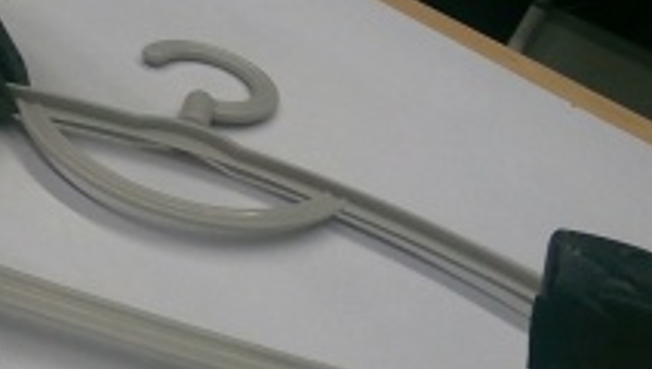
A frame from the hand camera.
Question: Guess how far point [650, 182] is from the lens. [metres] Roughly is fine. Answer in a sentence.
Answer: The estimated depth of point [650, 182] from the camera is 0.38 meters.

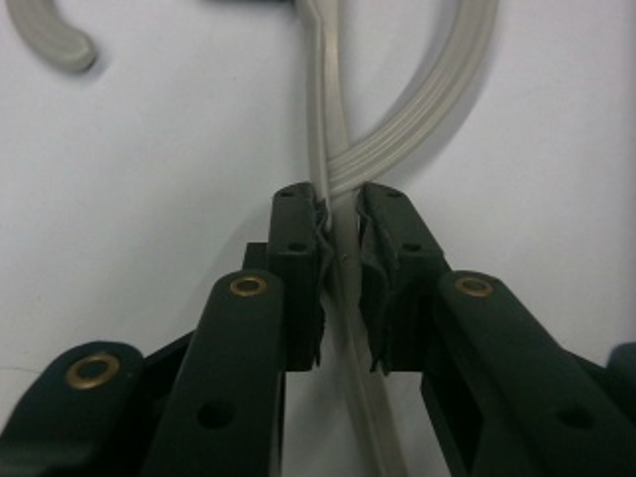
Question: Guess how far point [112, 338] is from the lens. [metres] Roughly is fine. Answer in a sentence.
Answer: The estimated depth of point [112, 338] from the camera is 0.11 meters.

